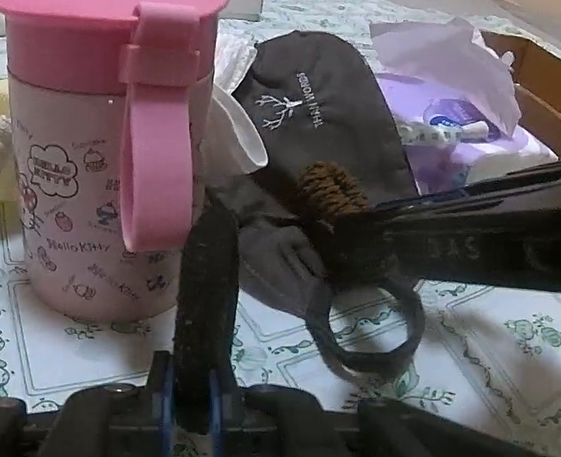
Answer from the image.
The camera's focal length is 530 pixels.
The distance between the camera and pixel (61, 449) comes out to 7.0 cm.
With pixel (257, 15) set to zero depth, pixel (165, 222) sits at -47.9 cm.
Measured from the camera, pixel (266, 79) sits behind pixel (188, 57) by 12.9 cm.
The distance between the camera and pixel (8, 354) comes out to 19.4 cm.
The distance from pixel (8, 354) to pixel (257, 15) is 58.1 cm.
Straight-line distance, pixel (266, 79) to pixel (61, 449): 25.4 cm.
